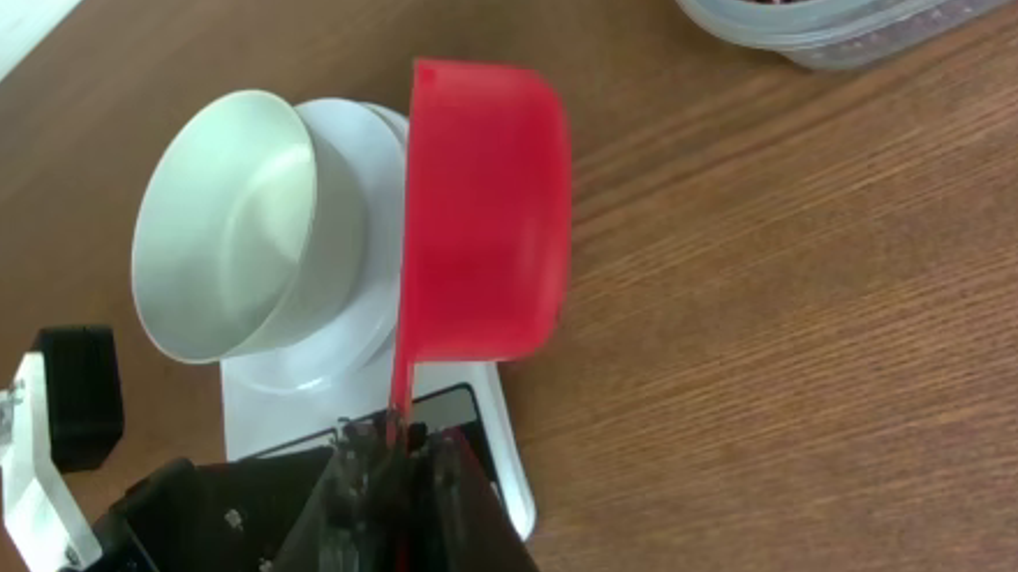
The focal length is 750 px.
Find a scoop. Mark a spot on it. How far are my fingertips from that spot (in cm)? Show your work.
Where the fingertips would meet: at (415, 465), depth: about 9.5 cm
Scoop: at (487, 204), depth: about 9.8 cm
Forward = object depth - fingertip depth = 9.8 - 9.5 = 0.3 cm
Right of the fingertips: about 0.9 cm
Down from the fingertips: about -3.3 cm
Straight-line distance = sqrt(forward^2 + right^2 + down^2) = sqrt(0.3^2 + 0.9^2 + (-3.3)^2) = 3.4 cm
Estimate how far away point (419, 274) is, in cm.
9.7
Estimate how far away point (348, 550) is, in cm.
6.3
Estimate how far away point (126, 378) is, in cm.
47.7
